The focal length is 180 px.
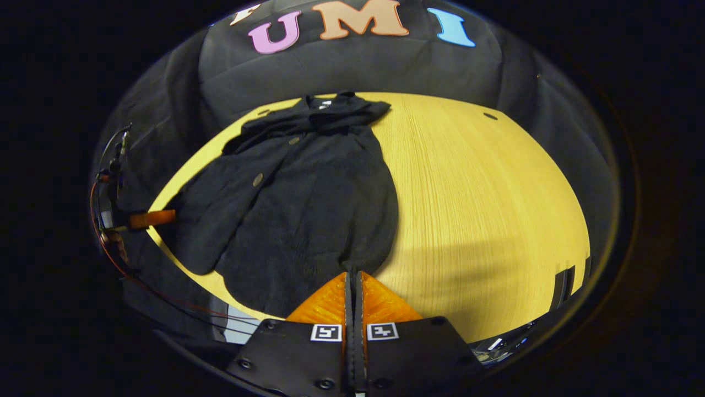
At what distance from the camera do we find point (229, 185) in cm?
23.8

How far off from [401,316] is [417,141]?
0.305 meters

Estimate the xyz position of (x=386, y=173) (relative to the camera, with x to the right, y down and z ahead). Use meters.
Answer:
(0.049, -0.062, 0.224)

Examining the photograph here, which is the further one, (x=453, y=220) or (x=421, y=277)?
(x=453, y=220)

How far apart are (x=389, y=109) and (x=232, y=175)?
41.8cm

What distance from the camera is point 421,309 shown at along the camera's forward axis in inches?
5.06

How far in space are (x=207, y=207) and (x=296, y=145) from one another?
18.7cm

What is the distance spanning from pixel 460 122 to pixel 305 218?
0.459m

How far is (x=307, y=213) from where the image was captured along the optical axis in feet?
0.639

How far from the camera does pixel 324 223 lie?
0.183 m

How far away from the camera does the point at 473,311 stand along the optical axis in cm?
11.5

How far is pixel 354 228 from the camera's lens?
176 millimetres

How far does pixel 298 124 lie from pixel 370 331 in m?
0.357

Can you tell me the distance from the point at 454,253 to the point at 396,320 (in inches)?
4.48

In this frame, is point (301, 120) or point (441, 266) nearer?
point (441, 266)

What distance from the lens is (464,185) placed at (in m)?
0.210

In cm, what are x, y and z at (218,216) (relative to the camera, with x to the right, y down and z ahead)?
(-17.7, 0.1, 20.3)

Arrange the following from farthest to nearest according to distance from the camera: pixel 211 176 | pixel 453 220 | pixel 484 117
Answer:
pixel 484 117 → pixel 211 176 → pixel 453 220

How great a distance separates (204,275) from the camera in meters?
0.160

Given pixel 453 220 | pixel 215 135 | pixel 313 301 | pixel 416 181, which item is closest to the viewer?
pixel 313 301

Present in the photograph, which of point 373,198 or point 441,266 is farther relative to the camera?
point 373,198

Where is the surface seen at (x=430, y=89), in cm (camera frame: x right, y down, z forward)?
(34.2, -59.4, 51.5)

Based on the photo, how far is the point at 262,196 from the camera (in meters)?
0.217
